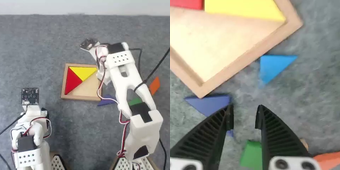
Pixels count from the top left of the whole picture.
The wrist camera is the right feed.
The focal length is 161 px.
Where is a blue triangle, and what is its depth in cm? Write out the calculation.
Location: (272, 66)
Opposite edges: (267, 54), (281, 71)
Apparent span = sqrt((281 - 267)^2 + (71 - 54)^2) = 22 px
Physical span: about 2.1 cm
Depth = focal length * physical span / apparent span = 161 * 2.1 / 22 = 15.4 cm
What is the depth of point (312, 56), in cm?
16.1
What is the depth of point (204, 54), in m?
0.157
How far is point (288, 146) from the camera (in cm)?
8.6
